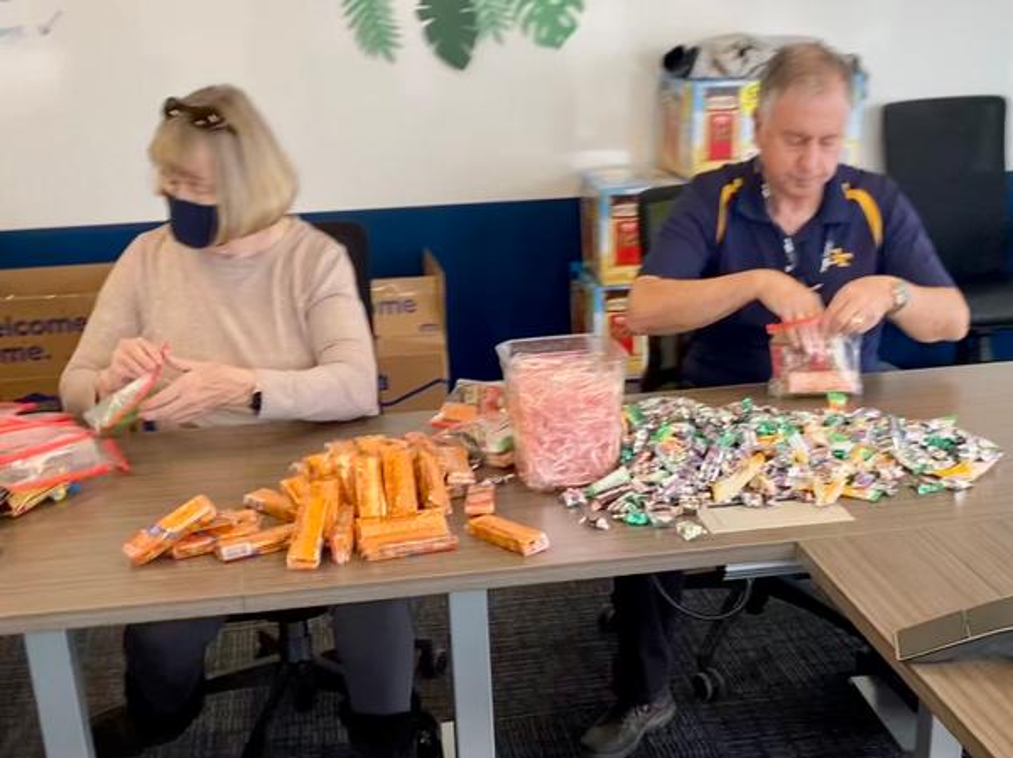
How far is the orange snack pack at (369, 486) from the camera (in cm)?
137.5
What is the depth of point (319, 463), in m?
1.438
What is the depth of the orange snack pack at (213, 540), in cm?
131.0
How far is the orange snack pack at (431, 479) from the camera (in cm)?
141.7
